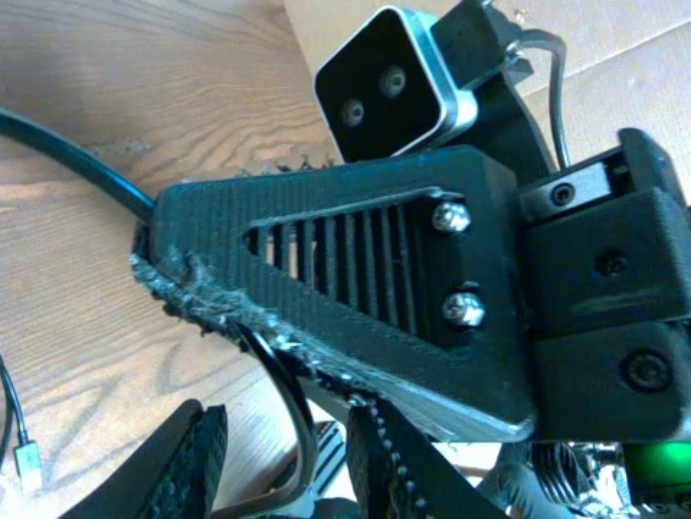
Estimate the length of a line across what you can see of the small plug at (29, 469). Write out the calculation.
Actual span ≈ 3.7 cm
Edges: (25, 445), (33, 490)
Span in pixels = sqrt((33 - 25)^2 + (490 - 445)^2) = 46 px
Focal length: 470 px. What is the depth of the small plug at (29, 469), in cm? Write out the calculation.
Distance from the camera = focal length * actual span / span in pixels = 470 * 3.7 / 46 = 37.8 cm
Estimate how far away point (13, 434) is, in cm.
37.0
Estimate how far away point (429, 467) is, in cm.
6.6
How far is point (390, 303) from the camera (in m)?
0.09
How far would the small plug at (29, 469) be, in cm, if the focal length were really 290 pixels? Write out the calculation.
Distance from the camera = focal length * actual span / span in pixels = 290 * 3.7 / 46 = 23.3 cm
